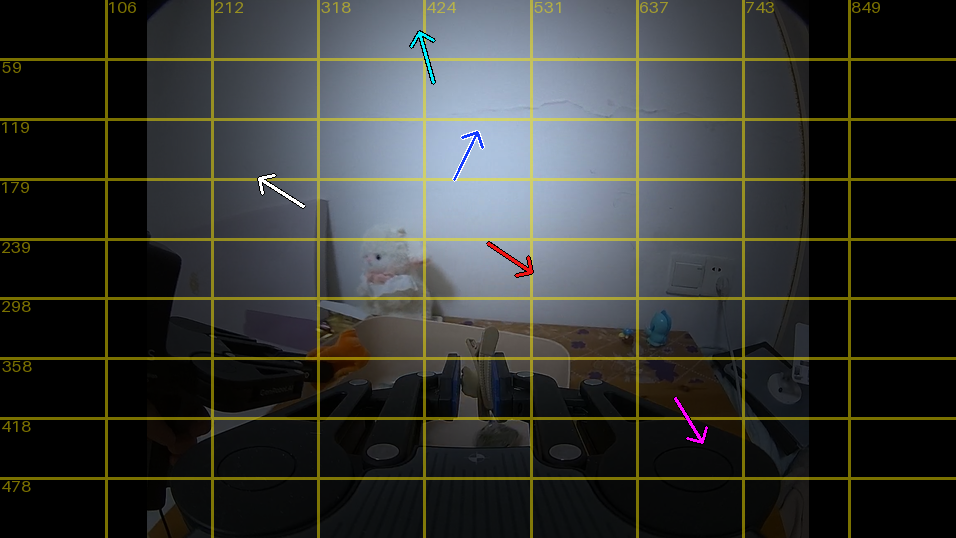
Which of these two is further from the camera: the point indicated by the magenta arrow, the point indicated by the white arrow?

point indicated by the white arrow

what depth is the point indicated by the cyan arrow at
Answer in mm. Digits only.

501

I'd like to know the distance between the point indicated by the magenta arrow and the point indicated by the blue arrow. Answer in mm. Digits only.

625

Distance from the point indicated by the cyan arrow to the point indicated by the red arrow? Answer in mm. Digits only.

604

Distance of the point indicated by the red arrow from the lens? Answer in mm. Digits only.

639

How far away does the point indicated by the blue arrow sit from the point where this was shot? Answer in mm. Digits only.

563

